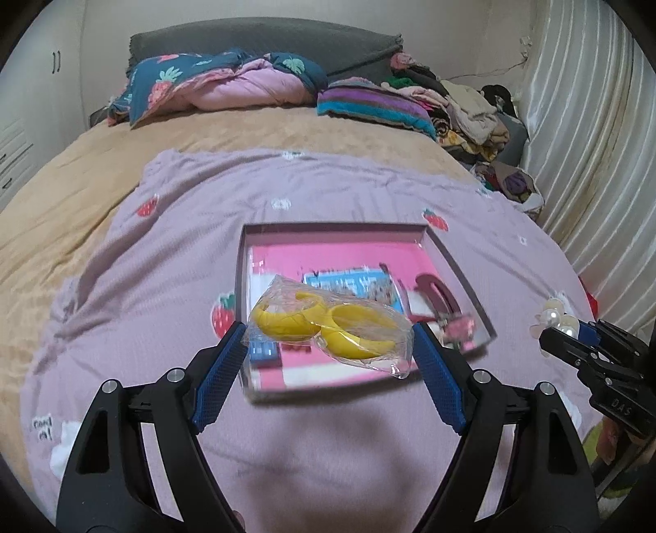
Which is closer to where the photo was taken from, the point at (x=373, y=316) or the point at (x=347, y=374)? -> That's the point at (x=373, y=316).
Which one is more distant from the lens: the point at (x=166, y=126) or the point at (x=363, y=436)? -> The point at (x=166, y=126), by depth.
What distance separates the point at (x=425, y=154) from the point at (x=373, y=316)? No need to be exact. -> About 92 cm.
I'm wondering how far the point at (x=166, y=126) is from the point at (x=147, y=103). No need to be exact. -> About 20 cm.
